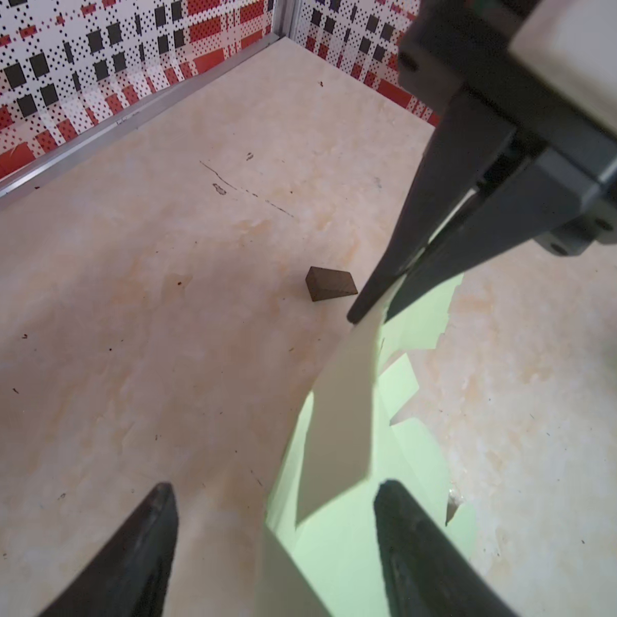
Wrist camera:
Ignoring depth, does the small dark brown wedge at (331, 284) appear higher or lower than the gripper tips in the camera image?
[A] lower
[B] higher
[B]
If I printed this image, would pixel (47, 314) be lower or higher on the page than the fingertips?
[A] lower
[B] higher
[B]
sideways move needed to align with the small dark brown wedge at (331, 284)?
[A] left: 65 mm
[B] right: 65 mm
[B]
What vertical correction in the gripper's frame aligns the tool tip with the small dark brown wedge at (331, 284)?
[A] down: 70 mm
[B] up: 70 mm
[A]
